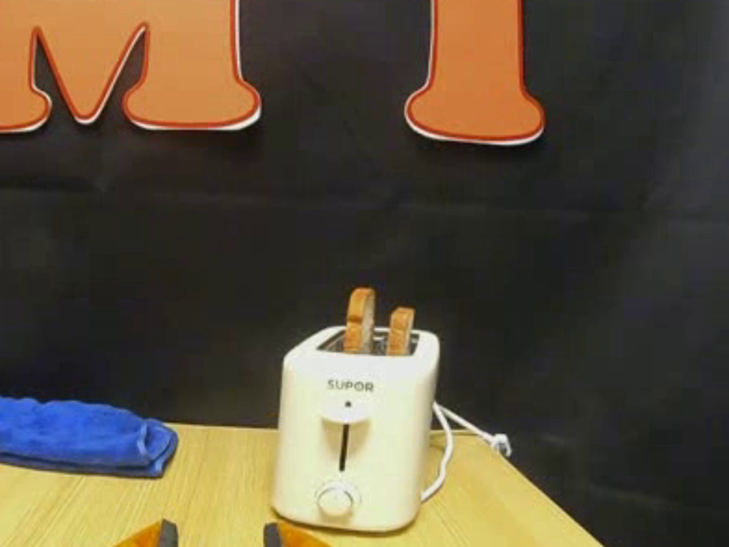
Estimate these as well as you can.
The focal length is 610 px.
[INFO] the folded blue cloth near <21, 431> depth estimate: 53.4 centimeters.
[INFO] distance between point <169, 306> and the folded blue cloth near <21, 431>: 23.2 centimeters.
[INFO] depth to point <702, 141>: 58.6 centimeters.
[INFO] depth to point <169, 306>: 64.3 centimeters.
[INFO] range offset point <496, 13> behind the cream toaster near <355, 431>: 14.3 centimeters.
